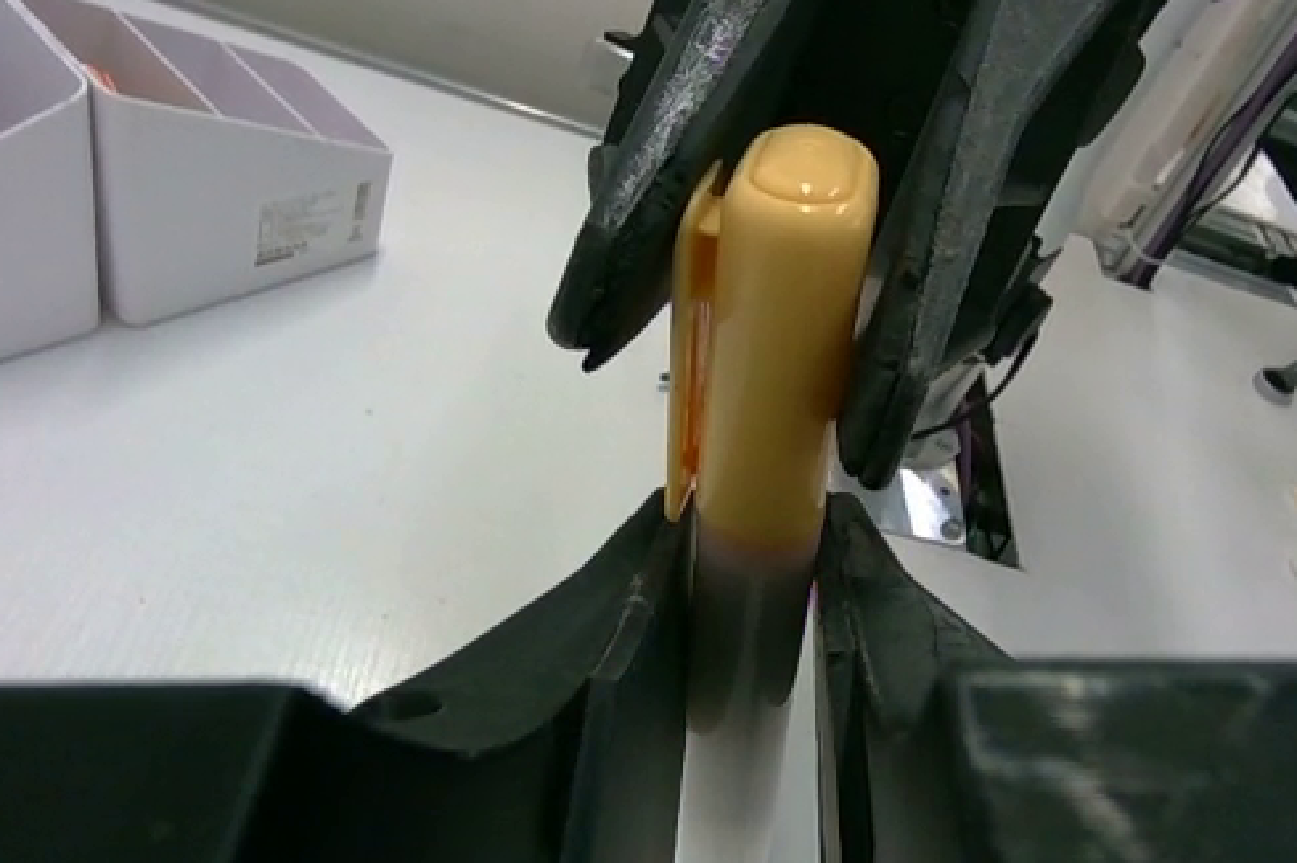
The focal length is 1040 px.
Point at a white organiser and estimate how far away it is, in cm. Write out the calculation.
Pixel: (19, 242)
Edge pixels: (18, 9), (18, 353)
Span in the image = 353 - 9 = 344 px
Physical span ≈ 14.7 cm
Distance from the camera = focal length · physical span / span in the image = 1040 · 14.7 / 344 = 44.4 cm
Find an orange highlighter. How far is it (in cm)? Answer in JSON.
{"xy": [776, 234], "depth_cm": 9.5}
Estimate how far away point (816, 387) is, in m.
0.105
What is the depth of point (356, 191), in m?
0.543
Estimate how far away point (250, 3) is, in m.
0.773
